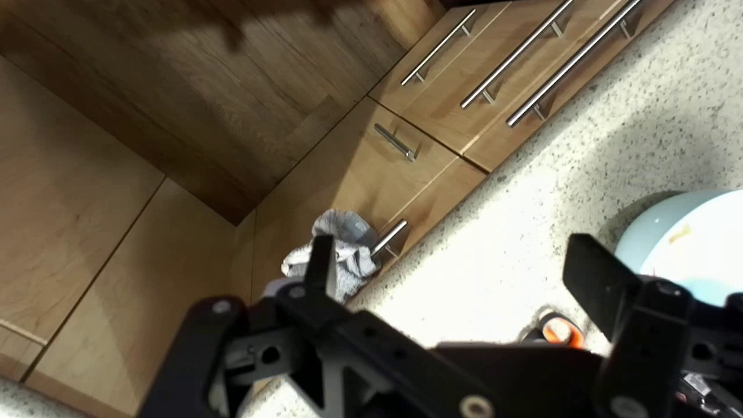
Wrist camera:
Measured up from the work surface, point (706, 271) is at 2.3 centimeters.
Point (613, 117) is 0.0 centimeters above the work surface.
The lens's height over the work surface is 37.2 centimeters.
